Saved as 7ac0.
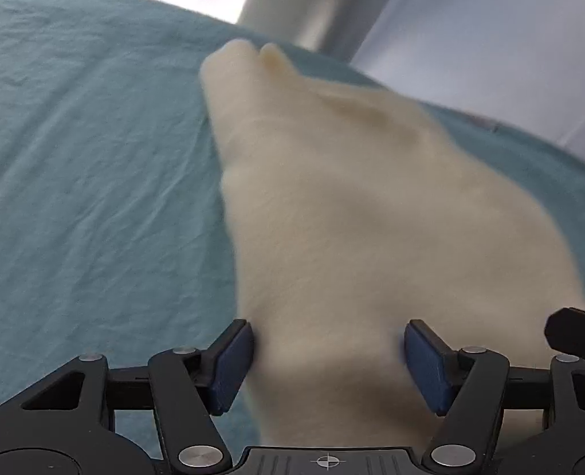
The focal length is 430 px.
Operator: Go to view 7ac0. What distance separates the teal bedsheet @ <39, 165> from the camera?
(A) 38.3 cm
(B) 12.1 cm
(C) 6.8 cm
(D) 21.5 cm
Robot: D
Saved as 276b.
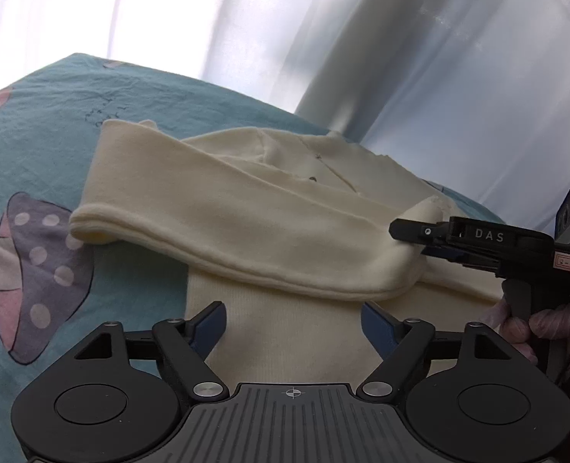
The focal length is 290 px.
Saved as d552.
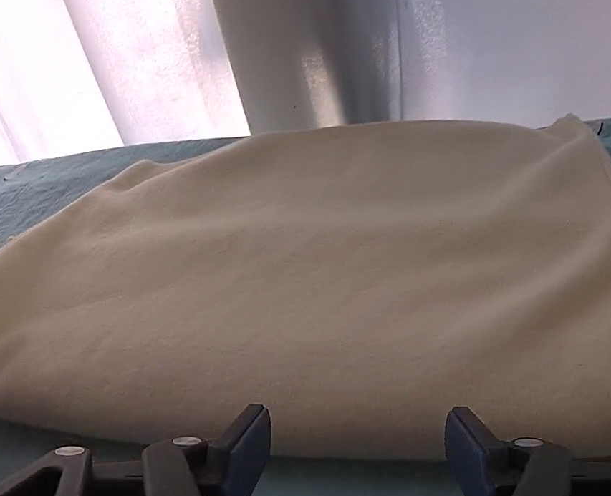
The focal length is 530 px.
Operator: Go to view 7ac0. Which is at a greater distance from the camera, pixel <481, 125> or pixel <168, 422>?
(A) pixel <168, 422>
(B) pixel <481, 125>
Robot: B
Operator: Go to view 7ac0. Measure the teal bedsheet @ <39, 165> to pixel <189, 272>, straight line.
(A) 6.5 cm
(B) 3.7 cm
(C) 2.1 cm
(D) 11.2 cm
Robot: D
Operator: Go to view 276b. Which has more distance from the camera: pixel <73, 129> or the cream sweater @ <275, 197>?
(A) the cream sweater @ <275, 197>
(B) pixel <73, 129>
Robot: B
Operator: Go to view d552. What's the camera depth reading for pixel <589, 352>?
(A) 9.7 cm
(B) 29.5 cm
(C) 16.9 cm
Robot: C
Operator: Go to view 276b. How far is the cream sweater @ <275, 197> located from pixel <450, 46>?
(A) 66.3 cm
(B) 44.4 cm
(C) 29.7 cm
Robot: B
